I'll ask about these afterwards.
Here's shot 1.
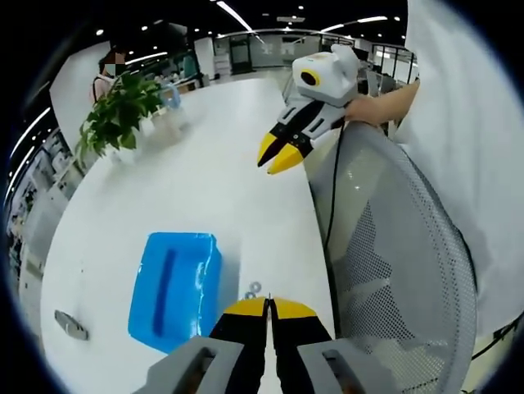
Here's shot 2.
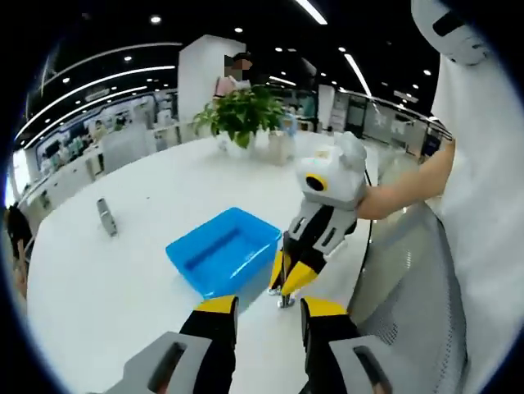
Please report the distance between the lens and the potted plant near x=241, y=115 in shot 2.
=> approx. 21.6 inches
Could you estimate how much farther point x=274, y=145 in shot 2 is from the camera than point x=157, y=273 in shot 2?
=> approx. 15.8 inches
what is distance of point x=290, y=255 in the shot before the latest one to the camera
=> approx. 10.2 inches
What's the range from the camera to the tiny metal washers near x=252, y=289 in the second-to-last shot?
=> approx. 9.0 inches
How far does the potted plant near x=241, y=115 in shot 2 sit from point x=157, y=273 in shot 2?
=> approx. 22.1 inches
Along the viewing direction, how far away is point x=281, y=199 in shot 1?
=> approx. 12.7 inches
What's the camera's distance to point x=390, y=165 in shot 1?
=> approx. 7.6 inches
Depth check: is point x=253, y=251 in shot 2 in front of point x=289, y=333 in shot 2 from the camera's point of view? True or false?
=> false
